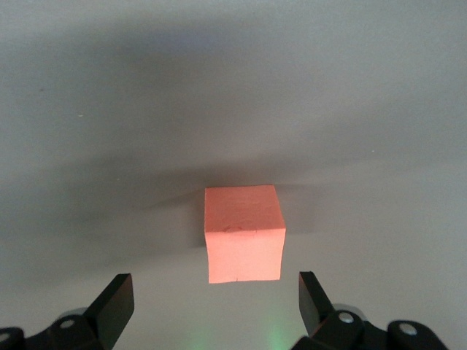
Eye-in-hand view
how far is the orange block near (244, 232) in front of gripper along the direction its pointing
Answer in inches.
Around 2 inches to go.

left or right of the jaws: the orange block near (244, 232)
The answer is right.

